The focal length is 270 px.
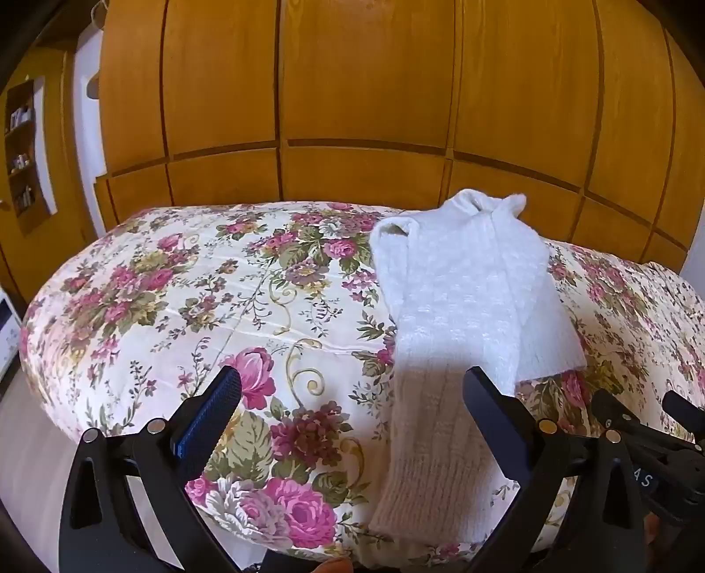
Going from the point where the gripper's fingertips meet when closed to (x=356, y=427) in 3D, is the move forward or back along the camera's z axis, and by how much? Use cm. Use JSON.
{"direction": "forward", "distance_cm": 7.0}

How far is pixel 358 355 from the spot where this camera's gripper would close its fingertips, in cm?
13.2

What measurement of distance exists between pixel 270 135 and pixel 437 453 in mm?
685

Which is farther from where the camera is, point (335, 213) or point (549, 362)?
point (335, 213)

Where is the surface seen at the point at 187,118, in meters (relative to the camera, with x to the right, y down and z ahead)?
(-0.452, -0.485, 0.525)

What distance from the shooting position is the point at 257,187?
0.637 metres

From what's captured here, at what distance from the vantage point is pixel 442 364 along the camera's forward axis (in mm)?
204

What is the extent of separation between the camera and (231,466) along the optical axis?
164mm

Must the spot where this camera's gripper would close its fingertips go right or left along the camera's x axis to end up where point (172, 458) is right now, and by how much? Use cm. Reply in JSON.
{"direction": "left", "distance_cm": 4.9}

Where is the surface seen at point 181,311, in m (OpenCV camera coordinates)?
(-0.212, 0.021, 0.290)

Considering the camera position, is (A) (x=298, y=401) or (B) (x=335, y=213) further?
(B) (x=335, y=213)

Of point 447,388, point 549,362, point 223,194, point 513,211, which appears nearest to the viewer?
point 447,388

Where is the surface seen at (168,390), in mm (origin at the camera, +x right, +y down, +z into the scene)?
(-177, 92, 205)

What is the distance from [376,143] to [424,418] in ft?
1.839

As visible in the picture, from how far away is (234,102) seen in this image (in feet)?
1.645

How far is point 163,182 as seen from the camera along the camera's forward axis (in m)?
0.645

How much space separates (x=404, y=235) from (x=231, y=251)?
0.280 meters

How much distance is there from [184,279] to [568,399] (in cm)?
51.7

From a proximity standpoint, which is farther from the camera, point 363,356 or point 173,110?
point 173,110

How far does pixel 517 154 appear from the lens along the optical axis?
0.483m

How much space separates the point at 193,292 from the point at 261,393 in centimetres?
18.9

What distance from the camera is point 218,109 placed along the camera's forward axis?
1.682ft

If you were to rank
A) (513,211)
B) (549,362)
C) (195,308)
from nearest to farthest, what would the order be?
(549,362) → (195,308) → (513,211)

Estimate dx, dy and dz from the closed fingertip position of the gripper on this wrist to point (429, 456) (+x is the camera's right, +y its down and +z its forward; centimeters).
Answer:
(5.7, 8.3, 3.5)

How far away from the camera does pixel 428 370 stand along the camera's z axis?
20.2 centimetres

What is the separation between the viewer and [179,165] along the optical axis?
24.07 inches

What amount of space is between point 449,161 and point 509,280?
37.0 centimetres
